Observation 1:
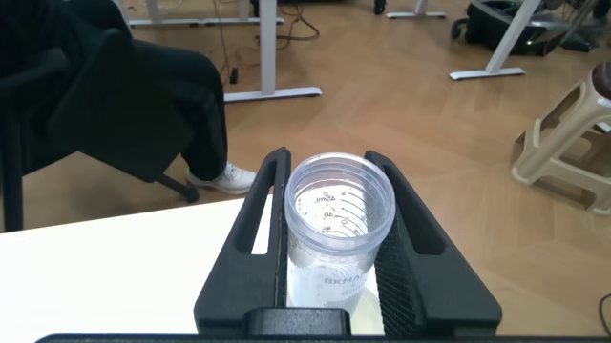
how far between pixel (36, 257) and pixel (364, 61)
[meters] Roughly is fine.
~2.0 m
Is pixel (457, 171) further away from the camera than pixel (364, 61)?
No
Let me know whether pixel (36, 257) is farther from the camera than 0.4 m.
No
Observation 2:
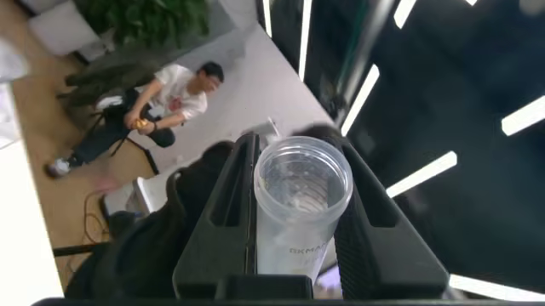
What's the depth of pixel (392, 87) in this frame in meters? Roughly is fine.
~3.9 m
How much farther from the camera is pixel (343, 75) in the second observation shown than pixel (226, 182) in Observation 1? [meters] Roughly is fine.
3.0 m
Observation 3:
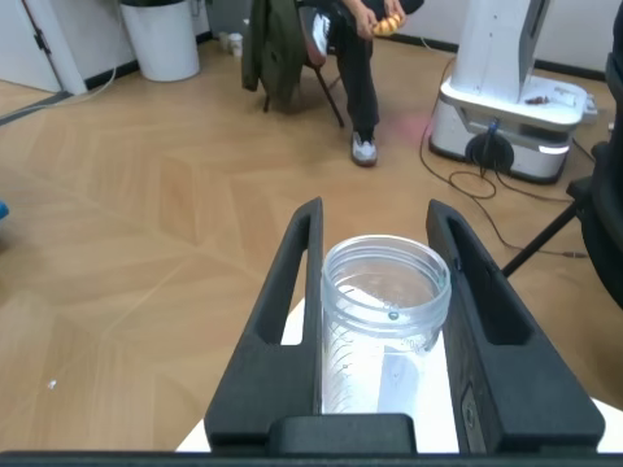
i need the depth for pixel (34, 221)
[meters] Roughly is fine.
~1.6 m
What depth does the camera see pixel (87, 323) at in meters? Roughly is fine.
~1.3 m
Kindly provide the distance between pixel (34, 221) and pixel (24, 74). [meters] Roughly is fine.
~1.3 m
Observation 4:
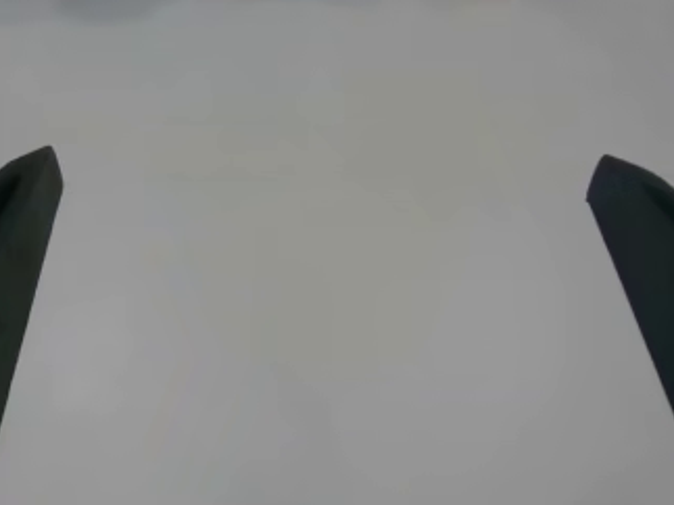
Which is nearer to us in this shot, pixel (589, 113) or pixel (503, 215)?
Pixel (503, 215)
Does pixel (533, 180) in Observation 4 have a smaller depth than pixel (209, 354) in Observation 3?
Yes
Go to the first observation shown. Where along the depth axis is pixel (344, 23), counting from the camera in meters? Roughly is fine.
~2.3 m
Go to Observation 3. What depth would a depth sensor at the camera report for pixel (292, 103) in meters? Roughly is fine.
~2.3 m
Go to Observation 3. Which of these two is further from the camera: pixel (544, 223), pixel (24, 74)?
Pixel (24, 74)
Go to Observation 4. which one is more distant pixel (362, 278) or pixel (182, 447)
Pixel (362, 278)
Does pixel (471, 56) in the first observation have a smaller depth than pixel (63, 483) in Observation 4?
No
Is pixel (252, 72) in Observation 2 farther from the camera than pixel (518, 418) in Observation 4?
Yes
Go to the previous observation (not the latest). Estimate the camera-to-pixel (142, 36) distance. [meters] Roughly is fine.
~2.4 m
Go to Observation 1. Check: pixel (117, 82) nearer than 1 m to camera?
Yes
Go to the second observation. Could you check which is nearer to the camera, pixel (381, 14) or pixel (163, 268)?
Pixel (163, 268)
